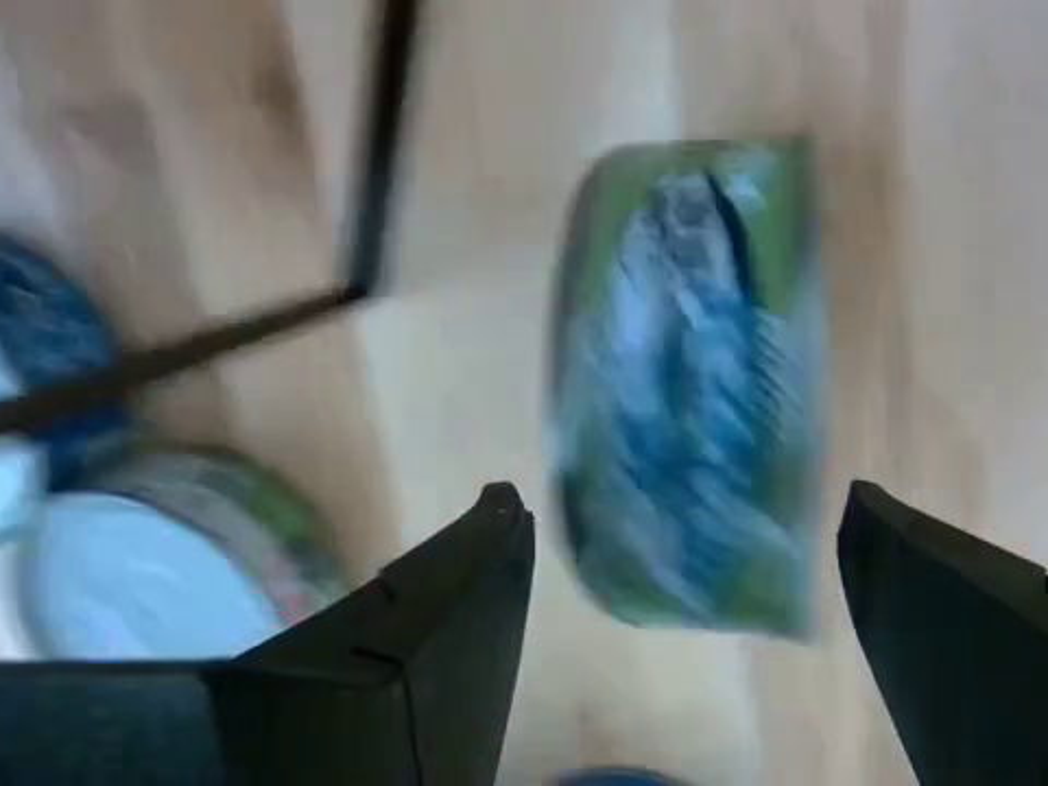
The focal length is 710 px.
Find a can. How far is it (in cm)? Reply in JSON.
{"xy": [177, 564], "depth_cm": 19.1}
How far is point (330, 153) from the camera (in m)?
0.17
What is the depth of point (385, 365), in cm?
18.2
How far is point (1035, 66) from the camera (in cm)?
13.4
